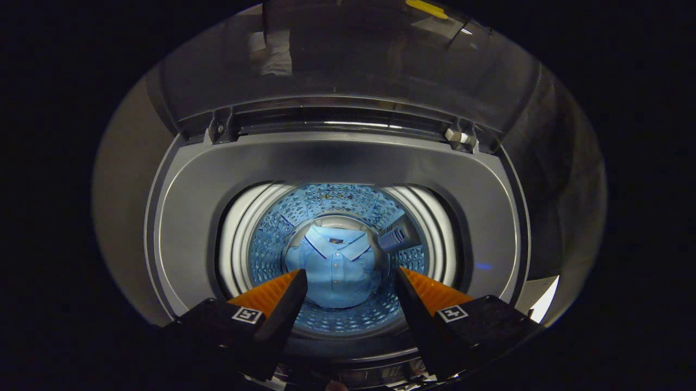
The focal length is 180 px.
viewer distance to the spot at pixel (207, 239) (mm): 146
